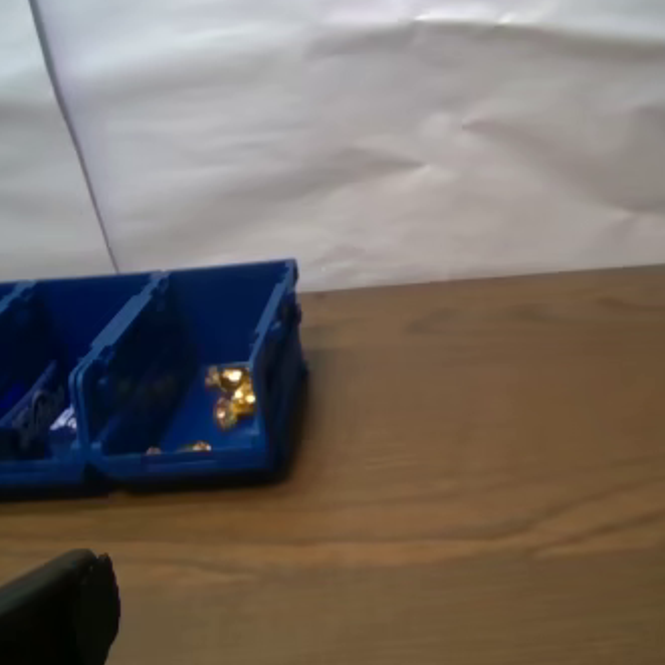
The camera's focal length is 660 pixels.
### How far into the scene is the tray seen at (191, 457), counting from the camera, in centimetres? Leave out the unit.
36.8

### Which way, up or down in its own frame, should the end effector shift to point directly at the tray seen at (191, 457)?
down

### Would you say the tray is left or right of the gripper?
left

